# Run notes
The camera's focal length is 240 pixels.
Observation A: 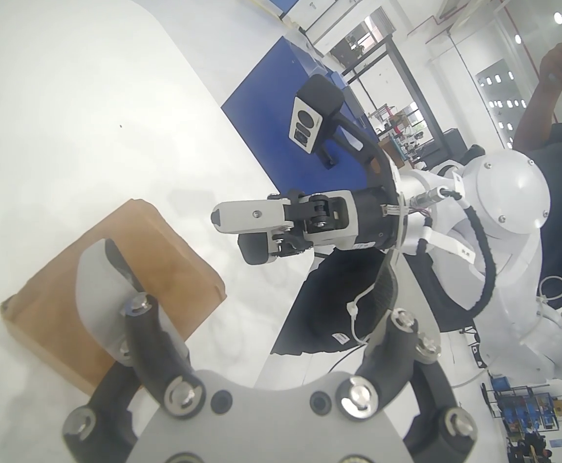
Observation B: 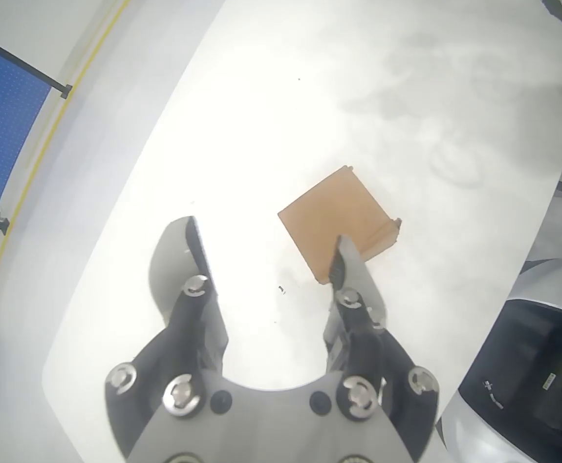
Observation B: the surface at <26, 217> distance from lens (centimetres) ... 205.6
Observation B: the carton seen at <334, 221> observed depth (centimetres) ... 21.5
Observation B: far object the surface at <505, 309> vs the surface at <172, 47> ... surface at <172, 47>
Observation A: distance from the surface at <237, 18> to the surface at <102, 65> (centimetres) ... 345.2
